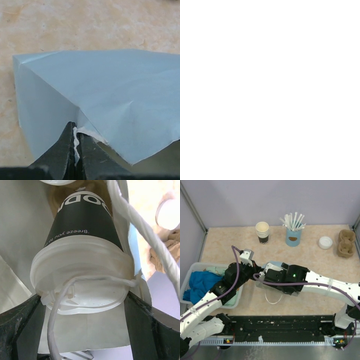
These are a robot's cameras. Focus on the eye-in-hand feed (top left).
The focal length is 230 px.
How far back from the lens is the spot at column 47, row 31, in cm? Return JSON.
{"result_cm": 44.2}
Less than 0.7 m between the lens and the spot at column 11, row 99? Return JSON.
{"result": true}
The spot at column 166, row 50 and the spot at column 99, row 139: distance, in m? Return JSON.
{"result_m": 0.478}
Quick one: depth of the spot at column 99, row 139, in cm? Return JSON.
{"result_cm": 11.9}
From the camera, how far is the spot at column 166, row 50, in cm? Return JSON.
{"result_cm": 54.8}
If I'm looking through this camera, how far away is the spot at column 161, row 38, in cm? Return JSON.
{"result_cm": 55.7}
